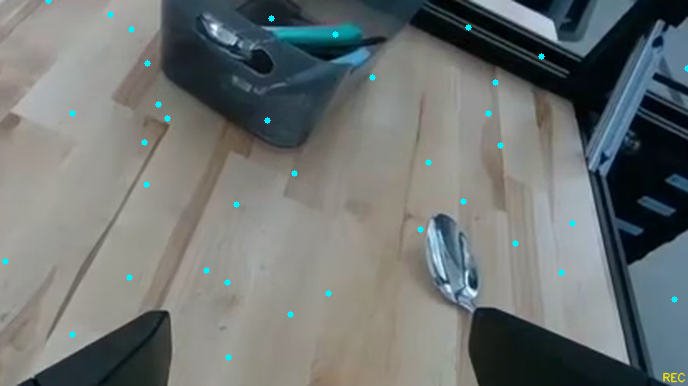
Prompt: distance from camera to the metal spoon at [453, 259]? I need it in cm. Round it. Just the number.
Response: 36

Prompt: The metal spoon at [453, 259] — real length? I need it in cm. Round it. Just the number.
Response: 7

